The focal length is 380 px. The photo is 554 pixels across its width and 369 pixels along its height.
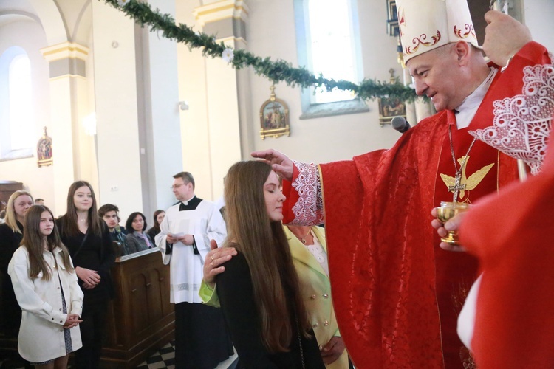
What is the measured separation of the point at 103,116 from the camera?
6.85 meters

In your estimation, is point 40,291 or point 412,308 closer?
point 412,308

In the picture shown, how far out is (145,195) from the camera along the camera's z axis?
6.73 meters

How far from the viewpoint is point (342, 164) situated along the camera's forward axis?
5.56ft

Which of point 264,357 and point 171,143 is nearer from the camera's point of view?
point 264,357

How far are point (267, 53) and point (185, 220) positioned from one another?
7.33m

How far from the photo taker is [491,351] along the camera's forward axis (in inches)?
17.7

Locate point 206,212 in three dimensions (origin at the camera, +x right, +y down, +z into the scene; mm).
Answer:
(-787, 317, 4211)

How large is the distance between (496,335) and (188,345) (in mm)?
3755

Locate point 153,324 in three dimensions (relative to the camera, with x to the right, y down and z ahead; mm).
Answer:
(-1480, 1674, 4512)

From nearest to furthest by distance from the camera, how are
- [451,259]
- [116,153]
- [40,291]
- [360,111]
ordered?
[451,259]
[40,291]
[116,153]
[360,111]

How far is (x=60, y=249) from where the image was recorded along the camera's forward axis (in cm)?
311

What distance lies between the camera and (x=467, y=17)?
1.55 m

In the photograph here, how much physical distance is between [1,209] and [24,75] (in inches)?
338

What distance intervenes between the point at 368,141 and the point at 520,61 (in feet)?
28.8

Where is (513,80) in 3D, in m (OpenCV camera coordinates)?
(0.64, -0.28, 1.01)

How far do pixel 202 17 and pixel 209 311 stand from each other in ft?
27.7

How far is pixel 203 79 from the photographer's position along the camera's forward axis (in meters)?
10.7

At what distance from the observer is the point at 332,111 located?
9891 mm

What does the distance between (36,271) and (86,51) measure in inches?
394

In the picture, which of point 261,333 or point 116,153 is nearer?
point 261,333

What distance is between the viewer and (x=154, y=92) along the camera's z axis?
270 inches

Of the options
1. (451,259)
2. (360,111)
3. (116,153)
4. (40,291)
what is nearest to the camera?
(451,259)
